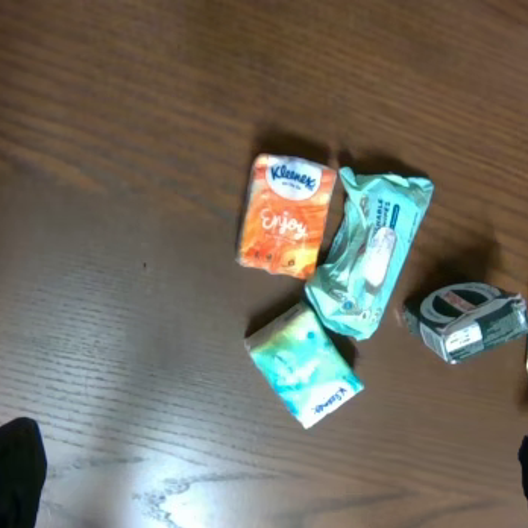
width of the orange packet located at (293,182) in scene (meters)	0.05
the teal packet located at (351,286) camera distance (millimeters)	328
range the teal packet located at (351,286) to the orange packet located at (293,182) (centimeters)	8
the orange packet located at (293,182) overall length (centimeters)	7
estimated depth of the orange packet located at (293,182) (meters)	0.31
